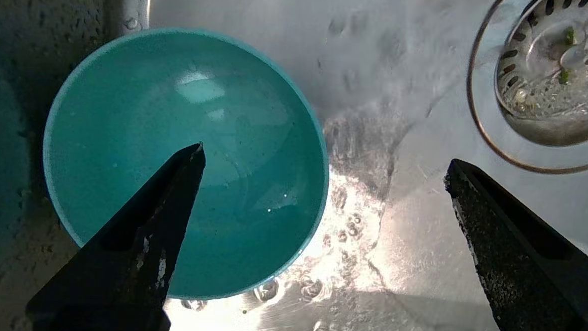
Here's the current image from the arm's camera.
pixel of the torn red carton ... not in view
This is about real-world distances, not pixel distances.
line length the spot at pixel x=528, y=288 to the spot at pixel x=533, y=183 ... 14.9 cm
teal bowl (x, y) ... x=242, y=143
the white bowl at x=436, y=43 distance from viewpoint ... not in this picture
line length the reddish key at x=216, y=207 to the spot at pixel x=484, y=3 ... not found
